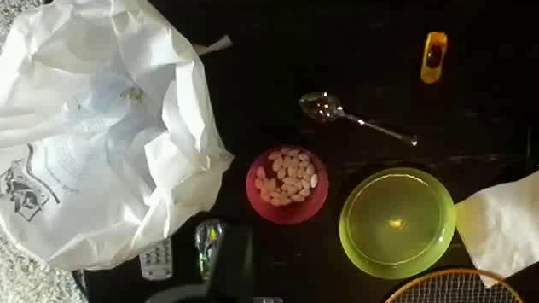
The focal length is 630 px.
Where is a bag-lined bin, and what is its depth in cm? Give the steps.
Location: (25, 84)
Edge pixels: (53, 0), (133, 256)
Size in the image = √((133 - 53)² + (256 - 0)²) = 268 px
Real size ≈ 32.6 cm
Depth = focal length · real size / size in the image = 630 · 32.6 / 268 = 76.6 cm
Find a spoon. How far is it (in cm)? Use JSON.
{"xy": [329, 111], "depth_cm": 92.7}
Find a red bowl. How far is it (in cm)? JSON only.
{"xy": [288, 216], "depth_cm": 96.8}
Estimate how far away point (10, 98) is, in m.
0.78
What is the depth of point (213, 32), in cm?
88.3
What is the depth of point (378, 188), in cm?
98.6
